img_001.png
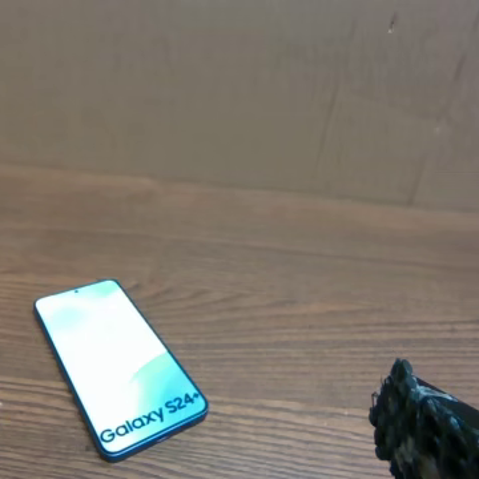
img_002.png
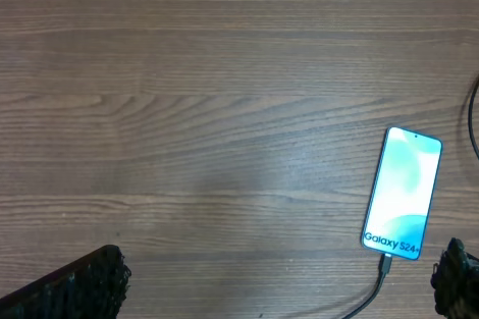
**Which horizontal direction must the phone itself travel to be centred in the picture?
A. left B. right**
A

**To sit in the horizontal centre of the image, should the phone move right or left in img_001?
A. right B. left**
A

